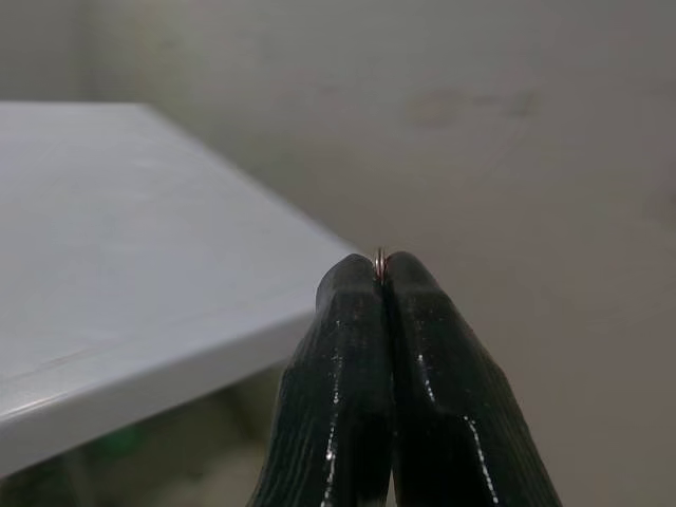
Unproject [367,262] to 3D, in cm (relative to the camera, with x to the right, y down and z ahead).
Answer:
(0.7, 0.3, 9.4)

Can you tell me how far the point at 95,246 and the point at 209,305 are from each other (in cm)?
13.1

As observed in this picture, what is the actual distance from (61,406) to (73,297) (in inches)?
3.70

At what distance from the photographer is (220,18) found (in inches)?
31.43

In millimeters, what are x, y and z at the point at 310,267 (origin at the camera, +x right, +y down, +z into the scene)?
(-22, 14, 355)

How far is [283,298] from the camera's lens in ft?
1.02

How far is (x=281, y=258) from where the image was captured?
36.3cm

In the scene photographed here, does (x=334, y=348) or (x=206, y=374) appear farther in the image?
(x=206, y=374)

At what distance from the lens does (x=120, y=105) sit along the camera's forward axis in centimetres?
80.7

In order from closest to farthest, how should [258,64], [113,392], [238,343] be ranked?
[113,392]
[238,343]
[258,64]

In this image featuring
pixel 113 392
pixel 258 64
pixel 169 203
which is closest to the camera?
pixel 113 392

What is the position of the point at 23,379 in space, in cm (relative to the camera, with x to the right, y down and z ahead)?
(-16.7, 6.9, 23.1)

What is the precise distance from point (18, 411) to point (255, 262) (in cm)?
17.9

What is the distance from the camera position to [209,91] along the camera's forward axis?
0.85 metres

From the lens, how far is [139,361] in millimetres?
246

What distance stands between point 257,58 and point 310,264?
56.9cm

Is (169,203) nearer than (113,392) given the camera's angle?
No

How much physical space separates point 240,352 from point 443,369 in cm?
22.9

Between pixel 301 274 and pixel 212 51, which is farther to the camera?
pixel 212 51

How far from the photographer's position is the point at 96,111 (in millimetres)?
811

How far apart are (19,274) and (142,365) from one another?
14.4 cm

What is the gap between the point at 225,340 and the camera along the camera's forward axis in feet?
0.88

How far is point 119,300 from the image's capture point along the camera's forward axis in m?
0.29
